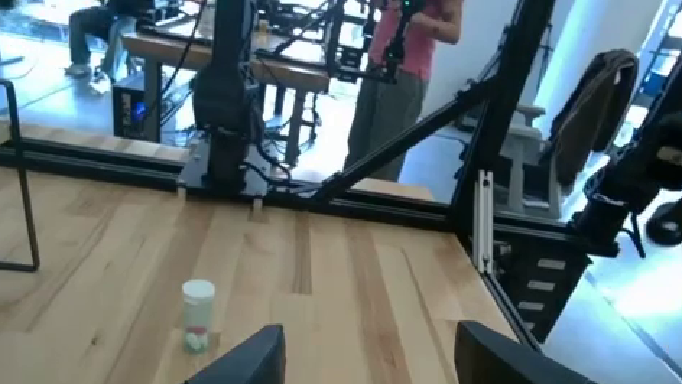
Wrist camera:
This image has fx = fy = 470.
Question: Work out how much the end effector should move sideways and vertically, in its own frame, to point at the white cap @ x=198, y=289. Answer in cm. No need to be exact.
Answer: Move the gripper 12 cm left and 10 cm down.

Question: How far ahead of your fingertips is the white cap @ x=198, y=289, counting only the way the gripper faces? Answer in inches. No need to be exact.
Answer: It's 10 in.

